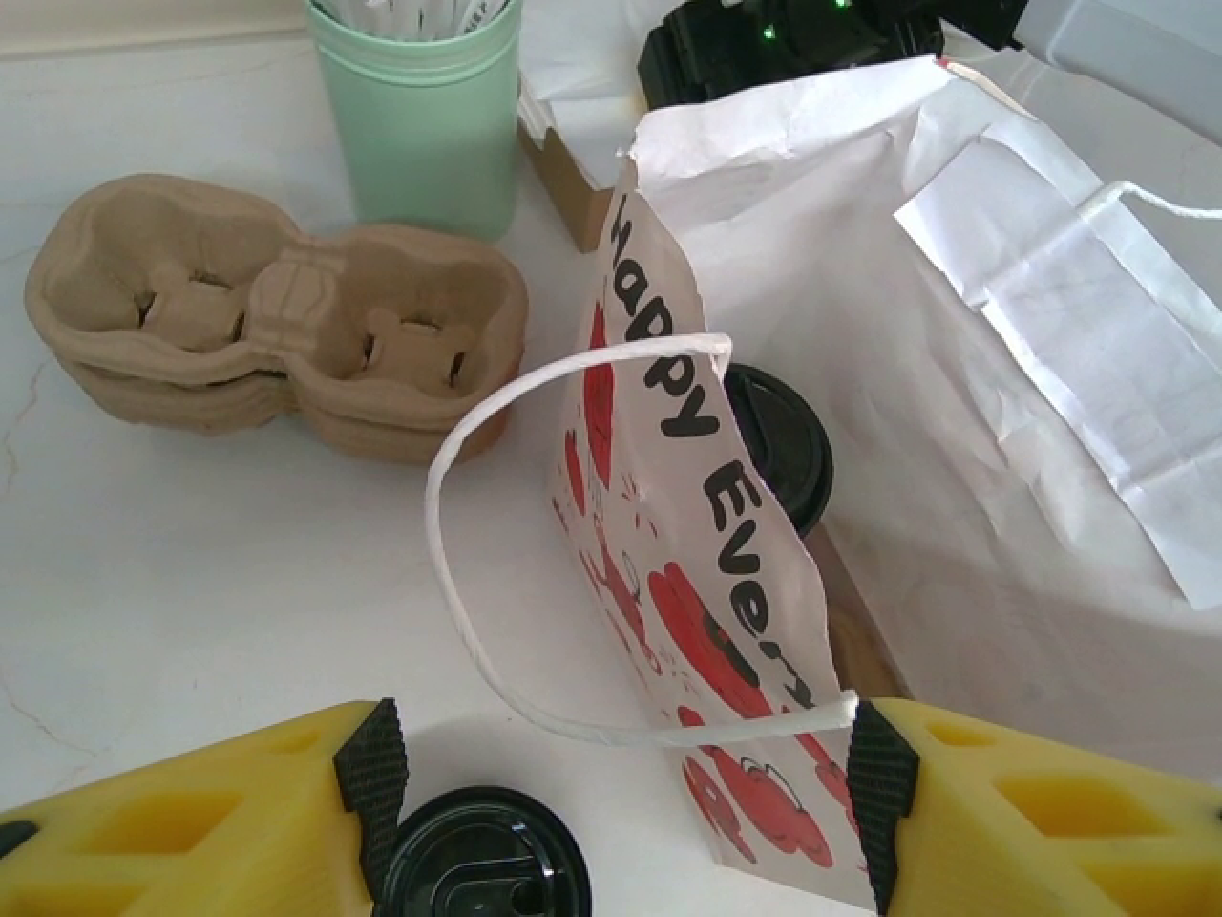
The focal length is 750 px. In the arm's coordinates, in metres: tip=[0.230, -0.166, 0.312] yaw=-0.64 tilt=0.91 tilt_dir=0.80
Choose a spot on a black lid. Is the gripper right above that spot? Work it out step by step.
Black lid: at (781, 444)
Going straight down, the gripper lands at: (530, 794)
Offset right in the picture ≈ 0.093 m
Offset up in the picture ≈ 0.129 m
Picture right, in the arm's axes = (cos(yaw), sin(yaw)) = (cos(-0.64), sin(-0.64)) = (0.802, -0.597)
Picture up, in the arm's axes = (-sin(yaw), cos(yaw)) = (0.597, 0.802)
Move = offset right · picture right + offset up · picture up = 0.093 · (0.802, -0.597) + 0.129 · (0.597, 0.802) = (0.152, 0.048) m
Target = tip + move = (0.230, -0.166) + (0.152, 0.048) = (0.382, -0.118) m
Distance to move = √(0.152² + 0.048²) = 0.159 m
Lined up (within 0.02 m)? 0.159 ≥ 0.02, so no
